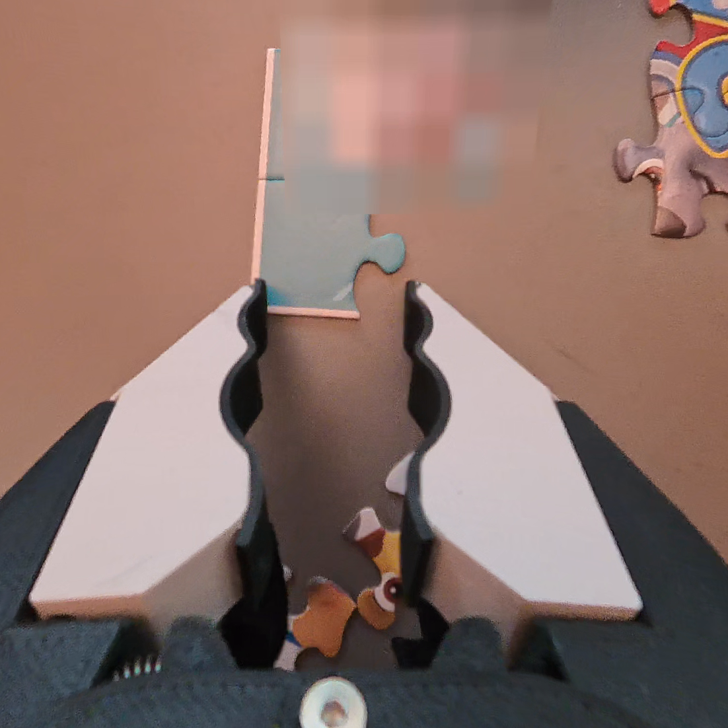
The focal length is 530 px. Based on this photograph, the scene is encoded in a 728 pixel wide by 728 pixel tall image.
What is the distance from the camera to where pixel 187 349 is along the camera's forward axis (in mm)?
104

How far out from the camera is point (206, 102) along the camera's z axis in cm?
15.2

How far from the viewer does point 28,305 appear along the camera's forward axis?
15.4cm

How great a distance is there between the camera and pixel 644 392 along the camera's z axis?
0.510 ft

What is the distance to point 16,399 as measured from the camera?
15.4cm

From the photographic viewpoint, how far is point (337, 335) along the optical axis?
0.155m
